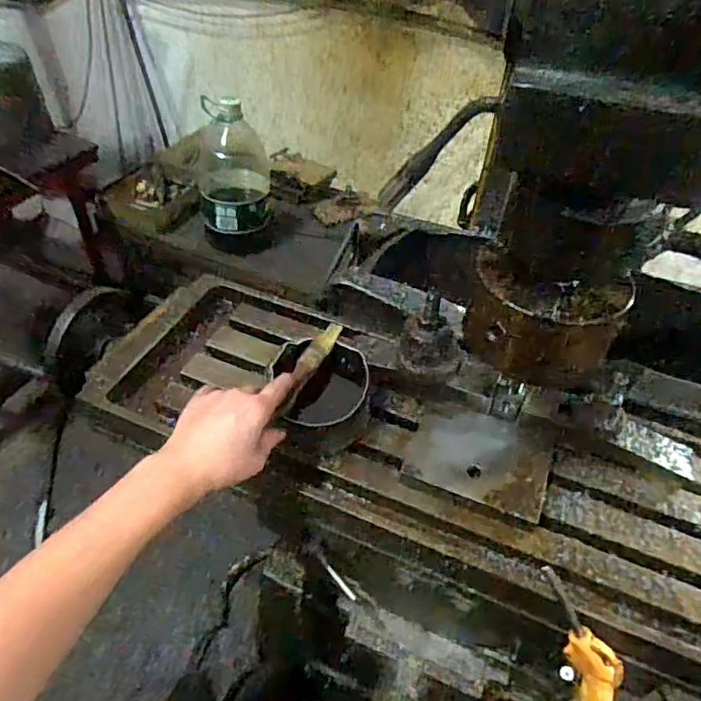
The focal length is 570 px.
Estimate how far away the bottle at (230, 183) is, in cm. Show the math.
Endpoints: (228, 97), (239, 251)
Actual size ≈ 39.3 cm
Apparent size = sqrt((239 - 228)^2 + (251 - 97)^2) = 154 px
Depth = focal length * actual size / apparent size = 570 * 39.3 / 154 = 145.5 cm
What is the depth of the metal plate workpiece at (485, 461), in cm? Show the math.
Endpoints: (413, 435), (547, 486)
Actual size ≈ 14.0 cm
Apparent size = sqrt((547 - 413)^2 + (486 - 435)^2) = 143 px
Depth = focal length * actual size / apparent size = 570 * 14.0 / 143 = 55.8 cm
